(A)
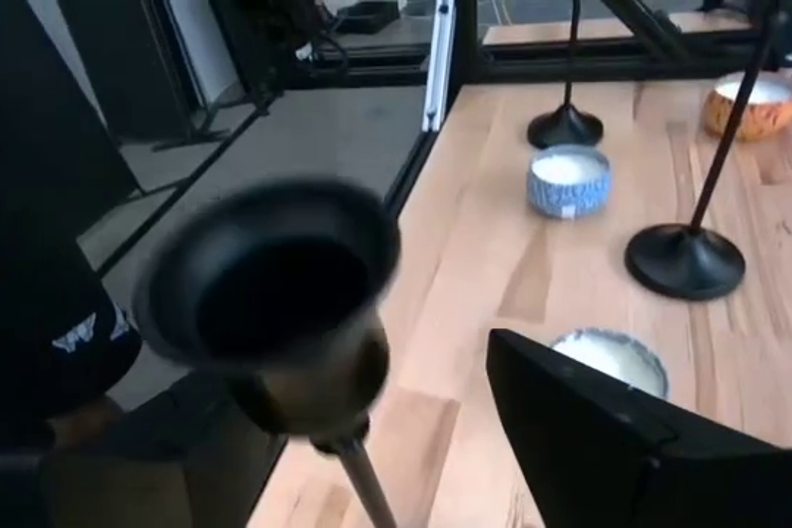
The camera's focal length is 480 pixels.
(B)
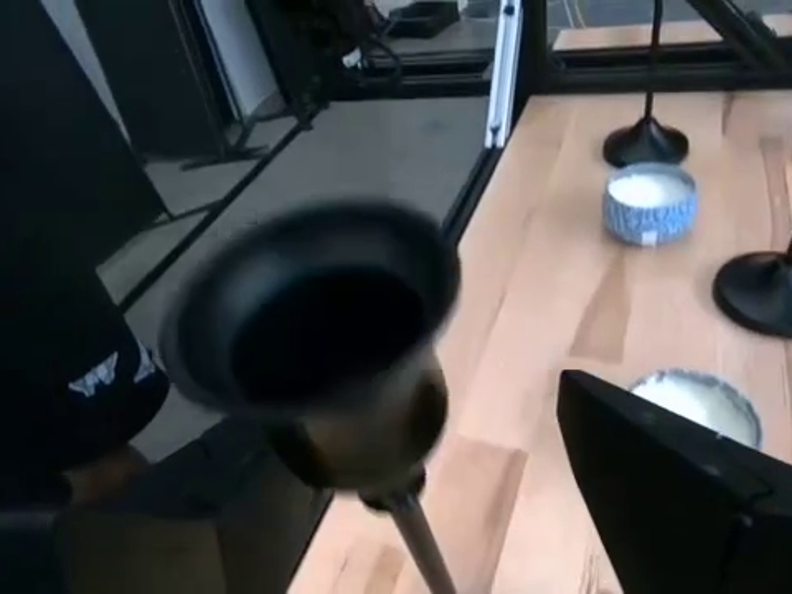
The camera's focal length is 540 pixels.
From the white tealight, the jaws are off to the left as seen in the photo.
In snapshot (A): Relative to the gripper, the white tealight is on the right.
